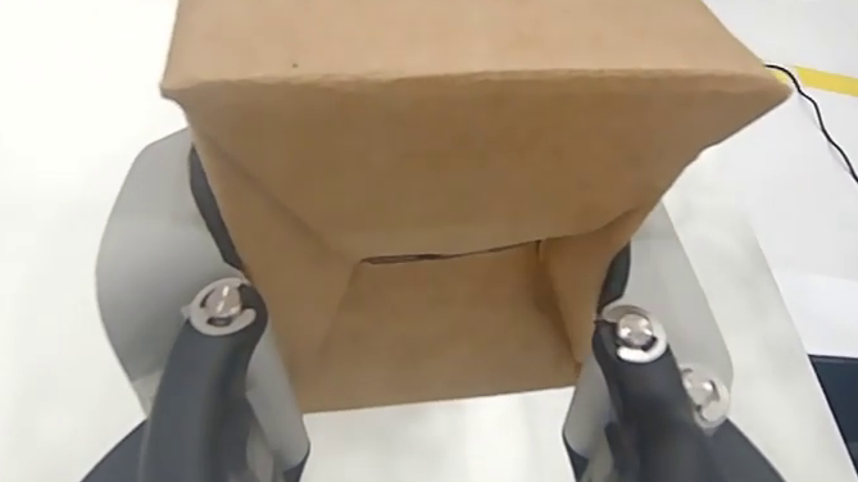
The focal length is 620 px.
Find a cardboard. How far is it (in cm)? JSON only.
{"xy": [436, 83], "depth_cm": 7.0}
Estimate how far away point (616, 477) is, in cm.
8.1
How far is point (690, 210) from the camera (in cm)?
42.1
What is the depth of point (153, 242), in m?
0.10
